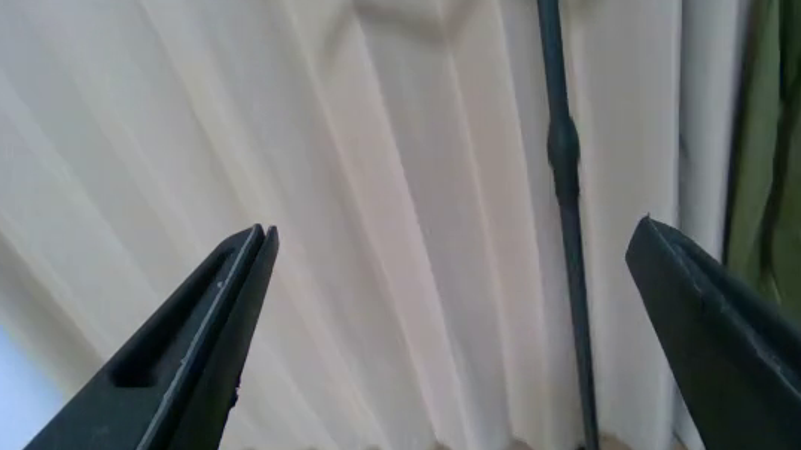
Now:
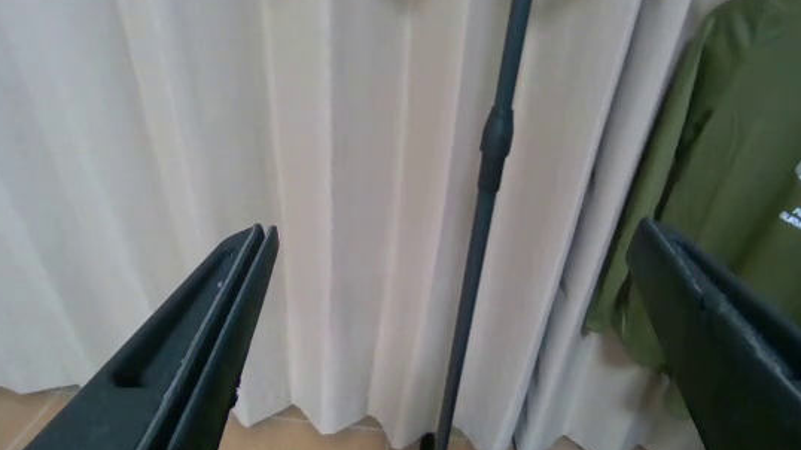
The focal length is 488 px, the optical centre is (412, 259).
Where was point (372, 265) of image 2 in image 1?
[479, 295]
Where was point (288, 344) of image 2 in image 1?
[420, 385]
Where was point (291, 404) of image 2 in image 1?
[437, 445]
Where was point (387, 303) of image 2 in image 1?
[504, 326]
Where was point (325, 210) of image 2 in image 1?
[420, 256]
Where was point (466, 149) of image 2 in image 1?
[540, 161]
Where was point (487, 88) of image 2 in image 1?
[545, 96]
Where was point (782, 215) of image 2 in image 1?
out of view
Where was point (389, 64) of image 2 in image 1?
[443, 105]
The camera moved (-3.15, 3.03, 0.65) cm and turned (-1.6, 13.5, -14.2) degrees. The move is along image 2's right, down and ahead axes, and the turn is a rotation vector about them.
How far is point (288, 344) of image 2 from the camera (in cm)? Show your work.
Match in image 1: (420, 385)
Lens distortion: small
Corrected for the turn = (420, 385) rotated by (1.6, -13.5, 14.2) degrees = (274, 358)
Disparity in x = 274 − 288 = -14 px
Pixels from centre = 274 − 412 = -138 px
Depth = (focal length × move right − pixels from centre × move ahead) ÷ disparity = (488 × (-3.15) − (-138) × 0.65) ÷ (-14) = (-1537.2 − (-89.7)) ÷ (-14) = -1447.5 ÷ (-14) = 103.4 cm
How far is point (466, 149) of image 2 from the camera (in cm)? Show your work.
Match in image 1: (540, 161)
Lens distortion: small
Corrected for the turn = (540, 161) rotated by (1.6, -13.5, 14.2) degrees = (445, 170)
Disparity in x = 445 − 466 = -21 px
Pixels from centre = 445 − 412 = 33 px
Depth = (focal length × move right − pixels from centre × move ahead) ÷ disparity = (488 × (-3.15) − 33 × 0.65) ÷ (-21) = (-1537.2 − 21.45) ÷ (-21) = -1558.65 ÷ (-21) = 74.2 cm
